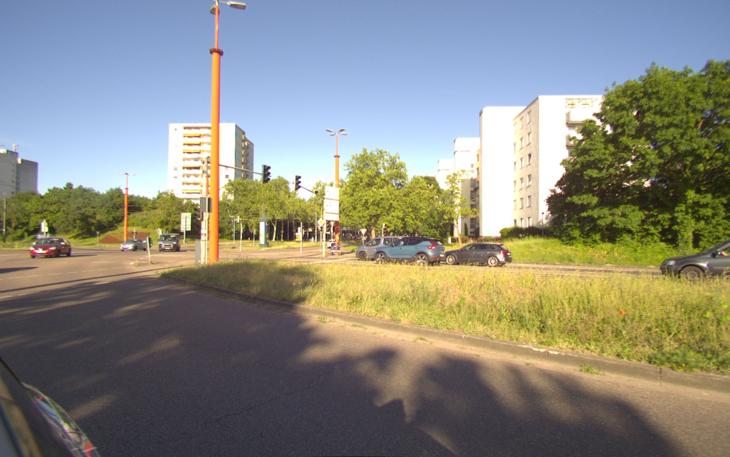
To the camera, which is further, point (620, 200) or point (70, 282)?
point (620, 200)

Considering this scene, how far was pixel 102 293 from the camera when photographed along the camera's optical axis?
9531 millimetres

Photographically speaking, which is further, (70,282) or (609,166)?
(609,166)

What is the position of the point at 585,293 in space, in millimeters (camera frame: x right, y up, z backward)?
(3382, -956, -5673)

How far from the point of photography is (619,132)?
82.5 ft

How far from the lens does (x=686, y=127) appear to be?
22.4 metres

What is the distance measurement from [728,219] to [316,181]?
63.3 metres

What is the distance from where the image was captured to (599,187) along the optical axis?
103 ft

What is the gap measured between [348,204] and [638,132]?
37981mm

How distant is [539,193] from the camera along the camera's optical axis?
4753 centimetres

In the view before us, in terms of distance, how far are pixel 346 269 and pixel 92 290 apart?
6859mm

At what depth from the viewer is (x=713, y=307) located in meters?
4.40

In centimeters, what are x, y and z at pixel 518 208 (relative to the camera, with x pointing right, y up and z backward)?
(2279, 264, -5435)

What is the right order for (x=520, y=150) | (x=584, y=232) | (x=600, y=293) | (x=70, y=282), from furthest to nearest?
(x=520, y=150)
(x=584, y=232)
(x=70, y=282)
(x=600, y=293)

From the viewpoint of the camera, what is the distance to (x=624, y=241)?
28.6 meters

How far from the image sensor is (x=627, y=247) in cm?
2790

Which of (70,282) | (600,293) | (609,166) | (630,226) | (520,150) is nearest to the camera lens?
(600,293)

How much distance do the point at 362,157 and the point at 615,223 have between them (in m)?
39.5

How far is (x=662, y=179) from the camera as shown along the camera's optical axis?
28.1 metres

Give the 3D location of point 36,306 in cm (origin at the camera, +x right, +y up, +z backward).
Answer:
(-671, -161, -789)

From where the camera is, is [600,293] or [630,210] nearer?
[600,293]

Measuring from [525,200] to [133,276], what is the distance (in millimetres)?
49266

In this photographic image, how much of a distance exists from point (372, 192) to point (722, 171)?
41774 mm
